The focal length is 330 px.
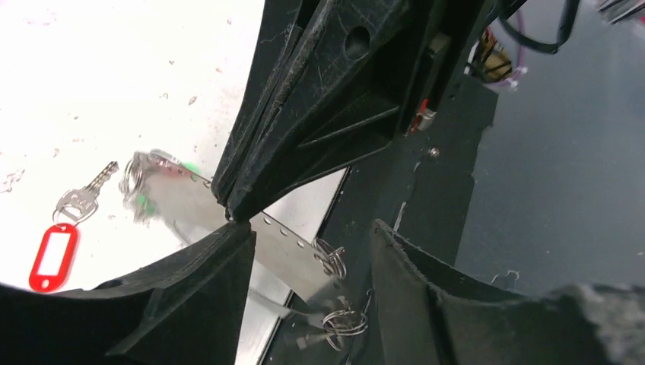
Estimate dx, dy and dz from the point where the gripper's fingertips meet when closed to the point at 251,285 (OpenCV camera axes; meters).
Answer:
(-0.051, 0.063, 0.117)

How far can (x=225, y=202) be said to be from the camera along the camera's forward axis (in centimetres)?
13.2

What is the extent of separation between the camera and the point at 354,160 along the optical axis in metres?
0.151

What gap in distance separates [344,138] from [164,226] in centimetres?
18.0

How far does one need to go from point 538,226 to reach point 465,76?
198 millimetres

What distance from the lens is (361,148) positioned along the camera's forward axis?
15.1 centimetres

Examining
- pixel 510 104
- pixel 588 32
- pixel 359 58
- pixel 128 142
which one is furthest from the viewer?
pixel 588 32

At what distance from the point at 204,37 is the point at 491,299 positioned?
0.348m

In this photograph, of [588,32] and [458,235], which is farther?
[588,32]

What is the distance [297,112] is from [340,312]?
0.213 metres

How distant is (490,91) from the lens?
1.359 feet

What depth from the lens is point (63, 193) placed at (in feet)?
0.815

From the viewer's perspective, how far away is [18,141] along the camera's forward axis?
0.824 feet

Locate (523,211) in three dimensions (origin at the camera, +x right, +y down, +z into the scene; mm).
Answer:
(229, 28, 369)

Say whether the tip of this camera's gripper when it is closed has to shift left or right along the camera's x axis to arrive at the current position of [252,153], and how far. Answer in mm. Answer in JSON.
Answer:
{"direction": "left", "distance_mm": 20}

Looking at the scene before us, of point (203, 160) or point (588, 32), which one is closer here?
point (203, 160)

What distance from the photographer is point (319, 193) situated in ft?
1.009

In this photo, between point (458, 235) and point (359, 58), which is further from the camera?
point (458, 235)

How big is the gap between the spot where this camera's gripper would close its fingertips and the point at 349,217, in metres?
0.162

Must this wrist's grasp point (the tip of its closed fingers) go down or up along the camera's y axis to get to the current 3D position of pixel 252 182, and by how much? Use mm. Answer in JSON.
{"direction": "up", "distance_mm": 18}

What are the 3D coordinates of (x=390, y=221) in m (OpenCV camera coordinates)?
(0.067, 0.034, 0.317)

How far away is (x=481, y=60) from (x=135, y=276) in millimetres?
475

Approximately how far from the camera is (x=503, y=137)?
0.396 m

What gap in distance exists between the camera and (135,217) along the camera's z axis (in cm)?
25.7

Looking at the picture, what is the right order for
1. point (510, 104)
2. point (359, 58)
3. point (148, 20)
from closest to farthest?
point (359, 58)
point (148, 20)
point (510, 104)

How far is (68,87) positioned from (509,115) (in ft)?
1.551

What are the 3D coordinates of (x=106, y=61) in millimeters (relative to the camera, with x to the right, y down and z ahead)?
(-192, -112, 291)
